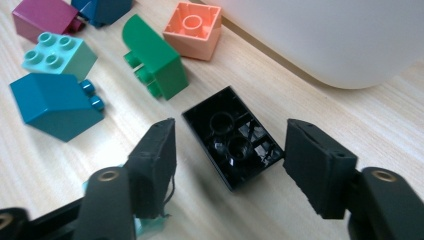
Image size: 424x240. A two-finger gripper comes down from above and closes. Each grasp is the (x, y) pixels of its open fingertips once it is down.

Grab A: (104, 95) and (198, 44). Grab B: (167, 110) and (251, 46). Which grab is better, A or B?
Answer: A

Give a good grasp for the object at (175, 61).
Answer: [[107, 99], [197, 44]]

